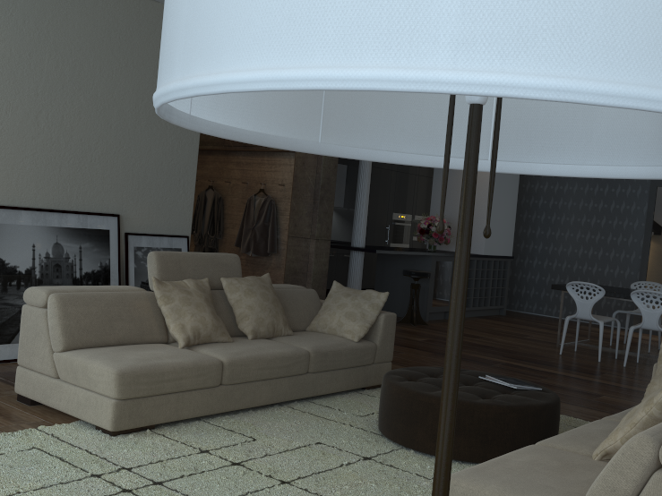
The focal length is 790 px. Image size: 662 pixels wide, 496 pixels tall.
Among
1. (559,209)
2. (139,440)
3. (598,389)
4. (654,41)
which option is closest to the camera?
(654,41)

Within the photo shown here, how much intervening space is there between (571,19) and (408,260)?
10.5m

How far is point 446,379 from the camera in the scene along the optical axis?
88 centimetres

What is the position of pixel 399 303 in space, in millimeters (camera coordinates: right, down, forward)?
(940, 771, 11019)

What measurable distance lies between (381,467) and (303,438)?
0.59 metres

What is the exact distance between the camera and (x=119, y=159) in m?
6.64

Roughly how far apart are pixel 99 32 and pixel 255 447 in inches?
150

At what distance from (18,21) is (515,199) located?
27.6 feet

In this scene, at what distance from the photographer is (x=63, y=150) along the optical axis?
6.22m

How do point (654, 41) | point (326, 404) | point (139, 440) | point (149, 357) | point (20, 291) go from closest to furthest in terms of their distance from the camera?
1. point (654, 41)
2. point (139, 440)
3. point (149, 357)
4. point (326, 404)
5. point (20, 291)

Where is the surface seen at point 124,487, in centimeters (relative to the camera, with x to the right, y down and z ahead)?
(-90, 104, 347)

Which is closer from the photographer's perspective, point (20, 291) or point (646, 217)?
point (20, 291)

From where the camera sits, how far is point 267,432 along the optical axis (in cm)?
454

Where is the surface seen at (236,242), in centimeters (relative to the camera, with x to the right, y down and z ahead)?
(-114, -7, 949)

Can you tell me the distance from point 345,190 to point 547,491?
10759mm

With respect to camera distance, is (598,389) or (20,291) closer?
(20,291)

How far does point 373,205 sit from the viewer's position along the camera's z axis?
13314 mm

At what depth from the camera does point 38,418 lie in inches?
176

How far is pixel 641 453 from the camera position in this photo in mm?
2481

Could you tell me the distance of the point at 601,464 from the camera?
3.19 metres

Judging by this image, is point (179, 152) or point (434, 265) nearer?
point (179, 152)

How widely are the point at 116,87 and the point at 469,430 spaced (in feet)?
13.4

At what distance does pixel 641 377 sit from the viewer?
25.6 ft
